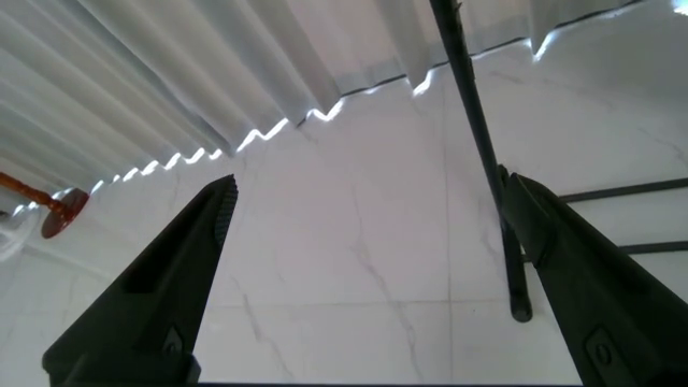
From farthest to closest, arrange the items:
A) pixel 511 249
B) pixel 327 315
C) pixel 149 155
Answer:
pixel 149 155
pixel 327 315
pixel 511 249

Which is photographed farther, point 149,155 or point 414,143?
point 149,155

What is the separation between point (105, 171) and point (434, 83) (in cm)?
191.0

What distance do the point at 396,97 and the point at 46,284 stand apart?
6.747ft

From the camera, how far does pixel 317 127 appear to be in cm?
149.2

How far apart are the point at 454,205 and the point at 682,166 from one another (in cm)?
49.6

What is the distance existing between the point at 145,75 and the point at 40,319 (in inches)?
51.87

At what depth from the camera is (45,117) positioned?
1.707 m

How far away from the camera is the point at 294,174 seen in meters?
1.389

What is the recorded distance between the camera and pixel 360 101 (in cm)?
144.9

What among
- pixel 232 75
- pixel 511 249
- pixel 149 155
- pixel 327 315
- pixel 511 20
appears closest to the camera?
pixel 511 249

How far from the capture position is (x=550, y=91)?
3.413 ft

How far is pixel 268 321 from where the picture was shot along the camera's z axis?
1.064 m

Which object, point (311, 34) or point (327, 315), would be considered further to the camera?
point (311, 34)

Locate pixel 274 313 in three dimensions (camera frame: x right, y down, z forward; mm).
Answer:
(-206, 360, 1070)

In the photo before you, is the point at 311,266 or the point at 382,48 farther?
the point at 382,48

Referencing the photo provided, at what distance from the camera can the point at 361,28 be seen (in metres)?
1.251

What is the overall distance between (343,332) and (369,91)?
0.963 meters

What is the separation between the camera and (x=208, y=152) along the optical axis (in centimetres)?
173.1

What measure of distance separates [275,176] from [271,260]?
0.389 metres

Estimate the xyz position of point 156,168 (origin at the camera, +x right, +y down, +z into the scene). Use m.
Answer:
(-1.051, -0.158, 1.970)

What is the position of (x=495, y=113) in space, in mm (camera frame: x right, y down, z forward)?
(480, -259, 1091)

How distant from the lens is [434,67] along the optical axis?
52.59 inches
